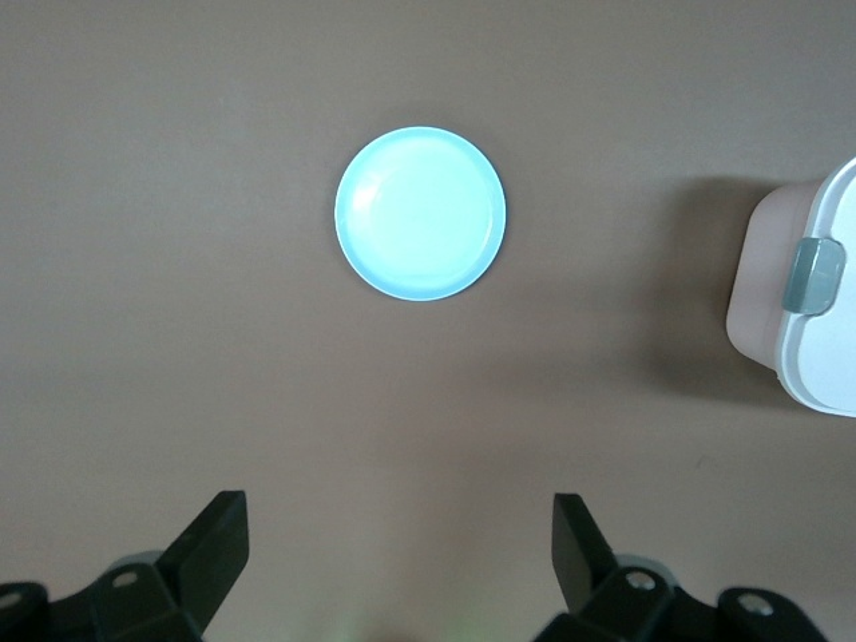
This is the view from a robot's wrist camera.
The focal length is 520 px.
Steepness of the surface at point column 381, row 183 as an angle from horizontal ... 4°
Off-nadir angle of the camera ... 10°
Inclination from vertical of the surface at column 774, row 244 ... 10°
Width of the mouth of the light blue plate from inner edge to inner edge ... 17.2 cm
